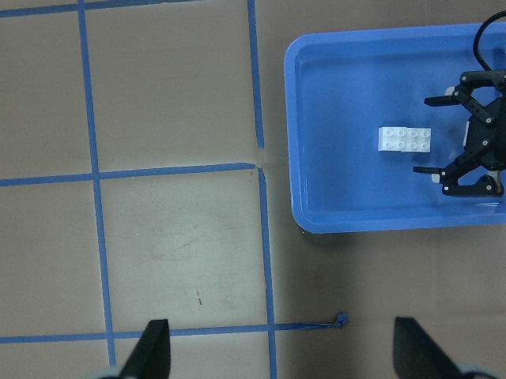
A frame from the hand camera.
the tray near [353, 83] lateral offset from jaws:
Right by 122 mm.
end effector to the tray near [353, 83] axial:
374 mm.
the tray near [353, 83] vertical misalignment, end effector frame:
Up by 167 mm.
